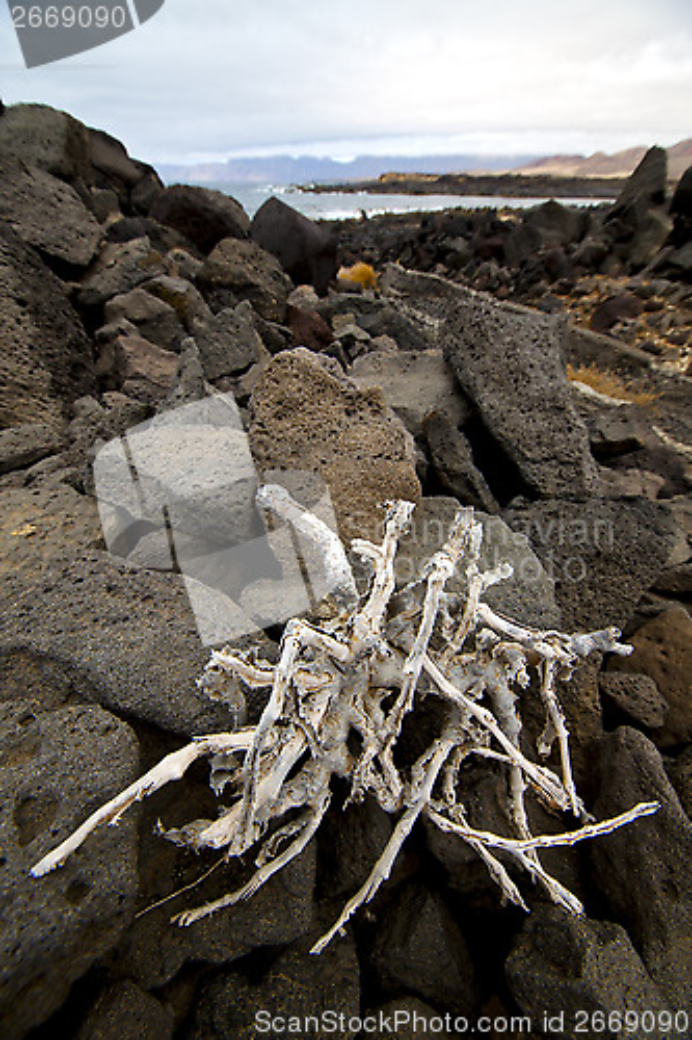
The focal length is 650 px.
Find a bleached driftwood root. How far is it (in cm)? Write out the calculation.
Position in the image: (375, 710)
Edge pixels: (32, 872), (624, 647)
Size in pixels = √((624 − 32)² + (872 − 647)²) = 633 px
Physical size ≈ 76.5 cm
Distance from the camera = focal length × physical size / size in pixels = 650 × 76.5 / 633 = 78.6 cm
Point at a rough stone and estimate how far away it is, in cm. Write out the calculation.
Position in the image: (512, 381)
Edge pixels: (431, 275), (591, 494)
Size in pixels = √((591 − 431)² + (494 − 275)²) = 271 px
Physical size ≈ 63.7 cm
Distance from the camera = focal length × physical size / size in pixels = 650 × 63.7 / 271 = 152.8 cm
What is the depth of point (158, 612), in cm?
92.0
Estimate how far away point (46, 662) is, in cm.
85.5
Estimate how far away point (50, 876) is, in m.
0.68
